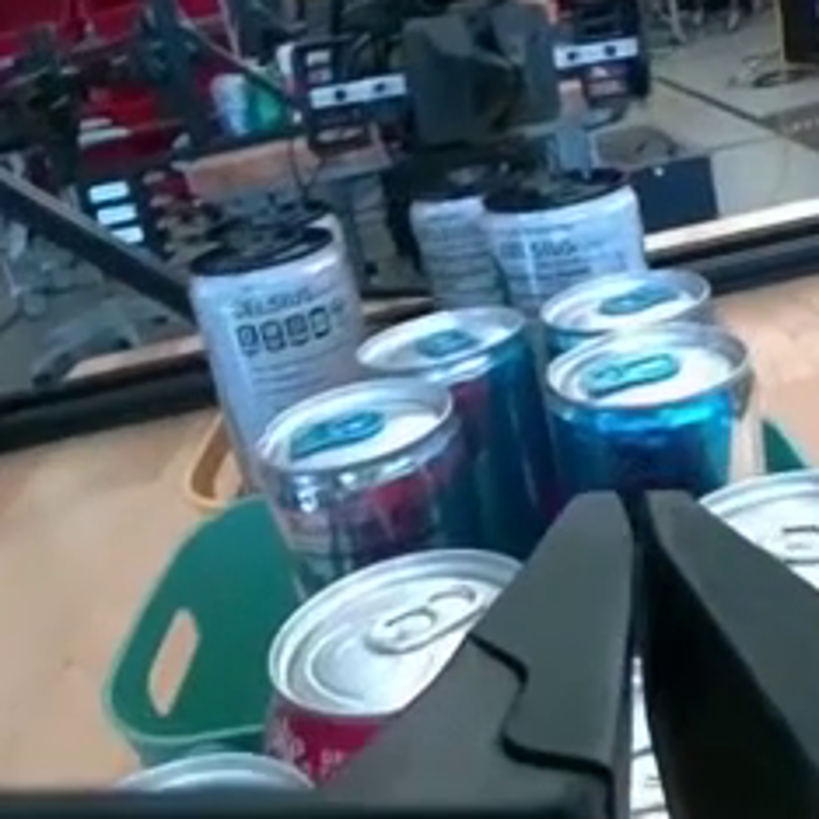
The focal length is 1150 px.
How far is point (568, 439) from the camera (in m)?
0.282
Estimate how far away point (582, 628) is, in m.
0.078
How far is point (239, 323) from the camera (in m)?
0.406
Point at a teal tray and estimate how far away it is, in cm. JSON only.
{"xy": [239, 561], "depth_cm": 38.7}
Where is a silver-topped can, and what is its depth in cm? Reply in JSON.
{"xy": [365, 456], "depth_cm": 27.5}
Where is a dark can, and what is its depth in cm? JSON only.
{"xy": [652, 390], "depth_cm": 27.8}
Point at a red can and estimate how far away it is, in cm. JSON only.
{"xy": [365, 645], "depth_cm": 21.7}
